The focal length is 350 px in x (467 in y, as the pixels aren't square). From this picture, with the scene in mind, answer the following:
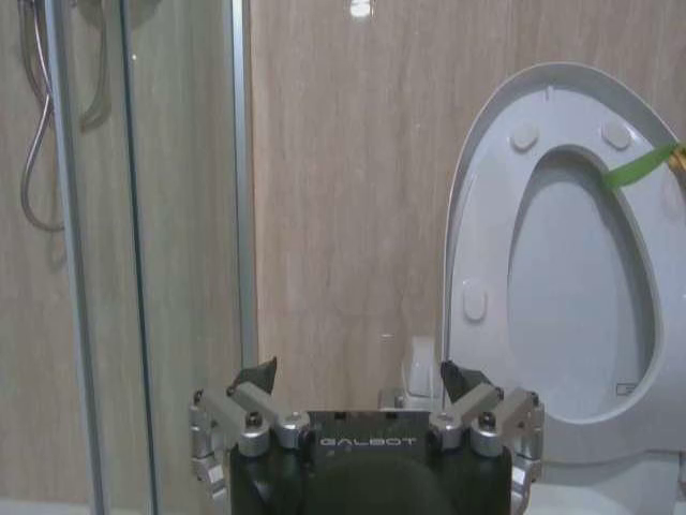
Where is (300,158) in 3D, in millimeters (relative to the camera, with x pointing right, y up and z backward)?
(-109, 191, -850)

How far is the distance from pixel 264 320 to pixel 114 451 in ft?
1.431

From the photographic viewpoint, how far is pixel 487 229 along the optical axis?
531 millimetres

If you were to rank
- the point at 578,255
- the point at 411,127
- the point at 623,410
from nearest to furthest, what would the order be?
the point at 623,410 → the point at 578,255 → the point at 411,127

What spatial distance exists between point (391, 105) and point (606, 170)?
45.7 centimetres

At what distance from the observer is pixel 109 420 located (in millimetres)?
471

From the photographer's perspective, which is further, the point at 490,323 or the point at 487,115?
the point at 487,115

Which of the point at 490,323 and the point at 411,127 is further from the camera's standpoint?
the point at 411,127

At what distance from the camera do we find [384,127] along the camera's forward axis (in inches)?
32.89

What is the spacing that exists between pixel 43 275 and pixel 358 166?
84.2 cm

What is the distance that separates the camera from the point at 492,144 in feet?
1.840

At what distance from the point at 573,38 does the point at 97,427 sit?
1.112 m

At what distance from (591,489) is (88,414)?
744 mm

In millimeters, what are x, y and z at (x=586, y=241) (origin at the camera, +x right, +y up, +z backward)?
(389, 25, -551)

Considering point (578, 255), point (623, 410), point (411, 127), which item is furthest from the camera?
point (411, 127)

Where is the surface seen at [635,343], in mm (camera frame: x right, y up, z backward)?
(429, -90, -507)

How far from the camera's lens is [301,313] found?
884 mm

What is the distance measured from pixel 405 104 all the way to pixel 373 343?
1.473 feet

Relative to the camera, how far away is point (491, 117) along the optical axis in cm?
57.6

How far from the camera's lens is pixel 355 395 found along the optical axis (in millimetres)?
906

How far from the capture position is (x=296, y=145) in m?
0.850

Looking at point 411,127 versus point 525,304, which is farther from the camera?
point 411,127

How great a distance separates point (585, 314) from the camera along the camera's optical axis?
21.69 inches
